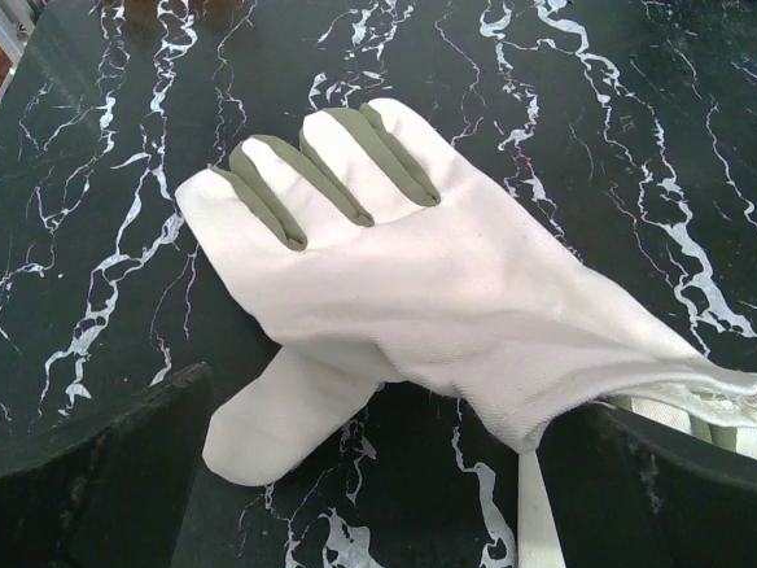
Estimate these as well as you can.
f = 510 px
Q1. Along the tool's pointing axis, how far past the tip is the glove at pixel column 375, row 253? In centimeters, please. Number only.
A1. 8.7

